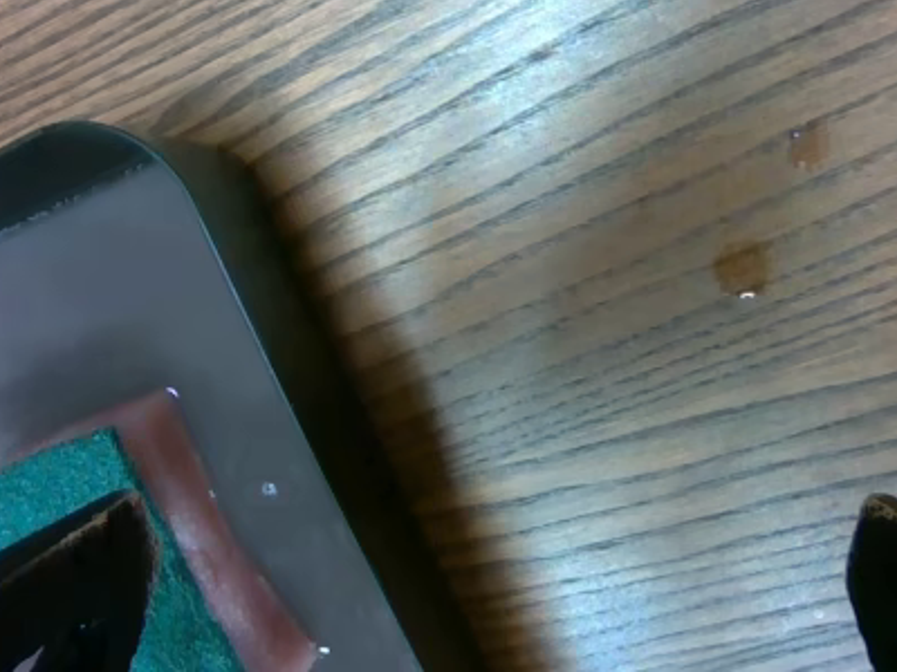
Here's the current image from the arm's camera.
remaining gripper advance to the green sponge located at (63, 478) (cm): 8.3
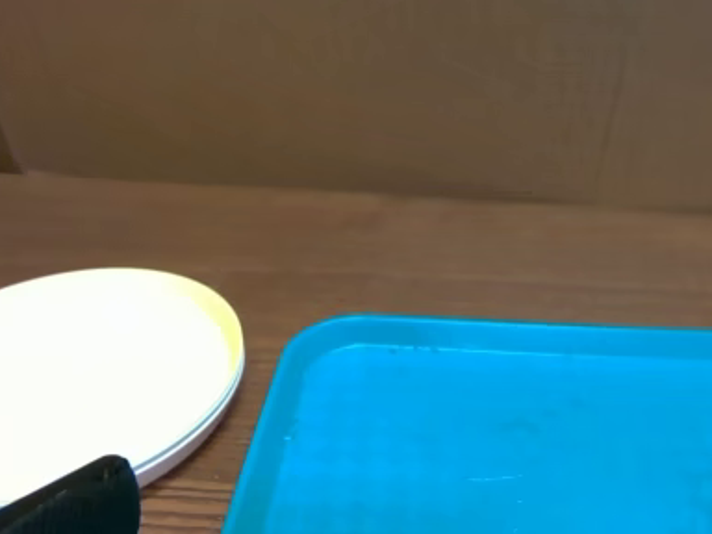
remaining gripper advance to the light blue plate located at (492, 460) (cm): 16.8
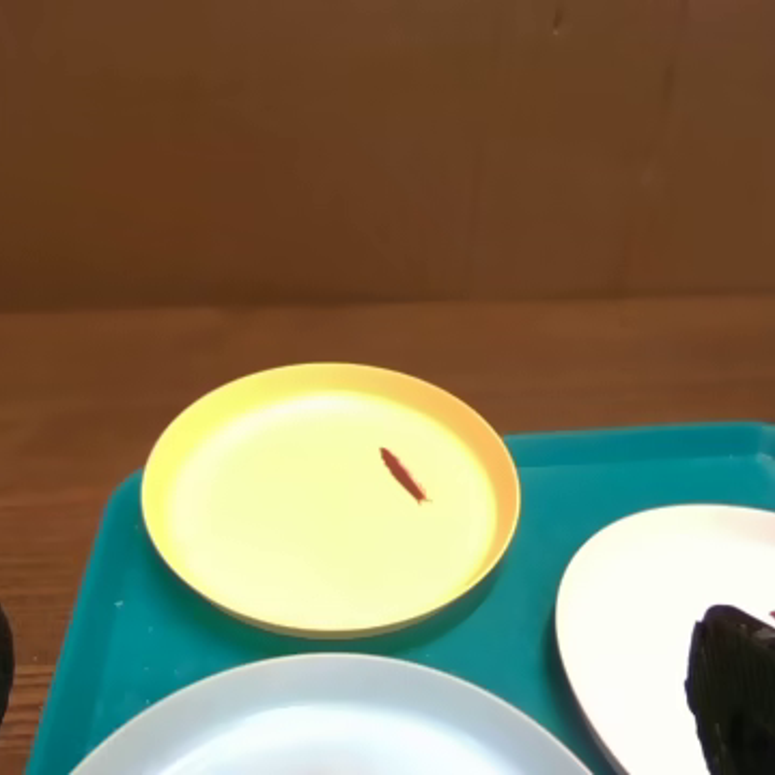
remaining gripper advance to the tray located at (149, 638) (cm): 15.1
